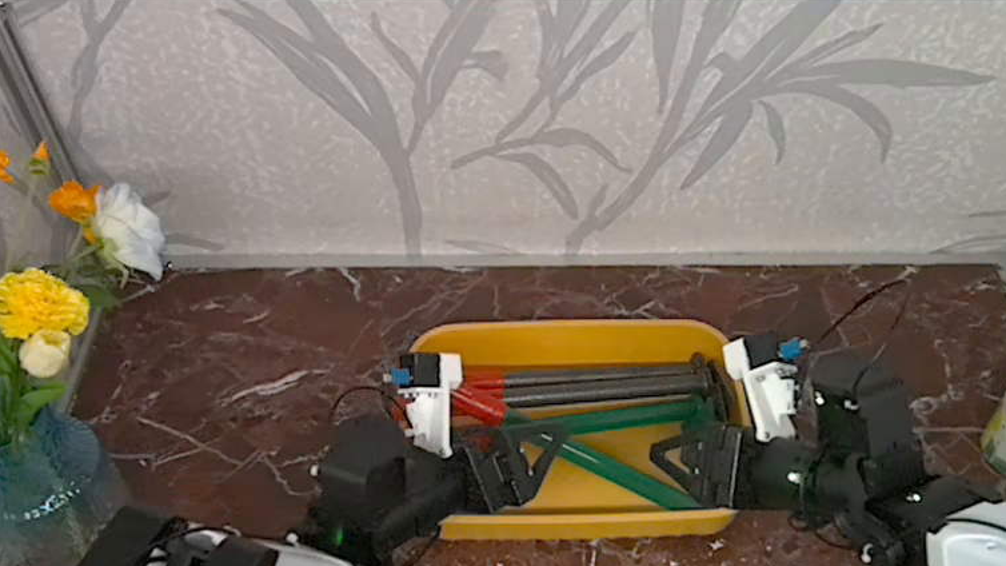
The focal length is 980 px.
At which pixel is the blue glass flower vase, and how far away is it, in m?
(30, 479), 0.891 m
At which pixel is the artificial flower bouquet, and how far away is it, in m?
(39, 301), 0.772 m
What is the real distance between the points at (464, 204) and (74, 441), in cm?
52.4
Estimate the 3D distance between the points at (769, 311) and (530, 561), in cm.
44.2
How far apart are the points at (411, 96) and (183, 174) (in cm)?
29.9
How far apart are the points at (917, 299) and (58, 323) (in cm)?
95.1
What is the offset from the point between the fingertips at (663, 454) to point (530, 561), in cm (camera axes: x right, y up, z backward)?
-11.8, -11.8, -11.1
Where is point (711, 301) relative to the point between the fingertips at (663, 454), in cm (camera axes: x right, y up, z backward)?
10.3, 15.1, -33.6
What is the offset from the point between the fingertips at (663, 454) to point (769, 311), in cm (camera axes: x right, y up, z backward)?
17.1, 13.8, -32.6
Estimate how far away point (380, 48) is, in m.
1.048
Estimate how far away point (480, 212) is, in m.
1.221
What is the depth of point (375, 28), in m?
1.029
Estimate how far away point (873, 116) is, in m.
1.124
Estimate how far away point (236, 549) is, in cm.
53.7
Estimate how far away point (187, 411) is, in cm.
109.9
